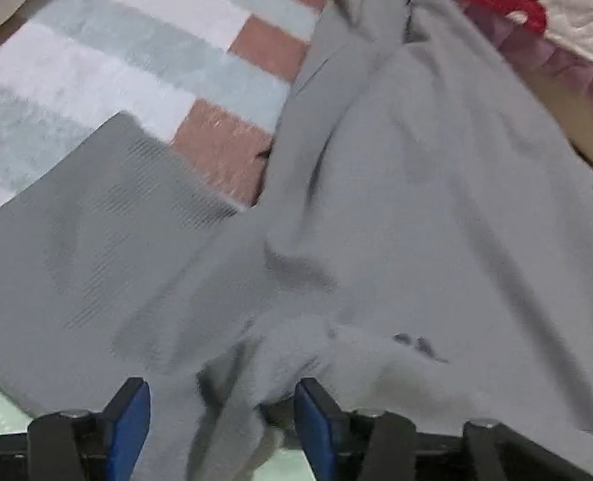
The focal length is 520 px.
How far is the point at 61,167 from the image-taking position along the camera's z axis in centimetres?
26.8

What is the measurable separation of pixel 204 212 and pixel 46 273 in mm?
97

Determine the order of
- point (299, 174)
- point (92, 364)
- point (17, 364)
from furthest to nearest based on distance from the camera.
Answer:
point (299, 174) > point (92, 364) > point (17, 364)

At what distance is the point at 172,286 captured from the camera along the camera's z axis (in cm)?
26.0

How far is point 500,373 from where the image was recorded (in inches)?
13.28

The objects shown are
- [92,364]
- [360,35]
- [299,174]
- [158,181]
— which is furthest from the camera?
[360,35]

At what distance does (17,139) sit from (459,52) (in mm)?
450

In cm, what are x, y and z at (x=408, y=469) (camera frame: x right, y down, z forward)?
(2.0, 3.7, 8.0)

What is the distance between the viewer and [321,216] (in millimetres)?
320

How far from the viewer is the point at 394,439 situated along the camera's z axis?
0.300ft

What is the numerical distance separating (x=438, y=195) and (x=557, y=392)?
0.592 ft

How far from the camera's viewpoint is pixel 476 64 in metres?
0.529

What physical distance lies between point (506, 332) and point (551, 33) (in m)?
0.383

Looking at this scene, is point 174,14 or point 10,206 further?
point 174,14

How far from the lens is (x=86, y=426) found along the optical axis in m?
0.095

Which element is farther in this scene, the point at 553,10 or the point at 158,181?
the point at 553,10

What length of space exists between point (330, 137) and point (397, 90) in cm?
10.7

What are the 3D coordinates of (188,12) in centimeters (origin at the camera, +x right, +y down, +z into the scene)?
(-8.2, -18.7, 39.1)

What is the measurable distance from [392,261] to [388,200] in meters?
0.050

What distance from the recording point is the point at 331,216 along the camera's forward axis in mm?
325

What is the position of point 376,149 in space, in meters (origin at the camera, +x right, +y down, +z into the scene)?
(0.060, -0.068, 0.384)

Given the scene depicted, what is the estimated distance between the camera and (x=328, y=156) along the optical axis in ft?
1.165

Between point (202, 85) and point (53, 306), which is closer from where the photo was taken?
point (53, 306)
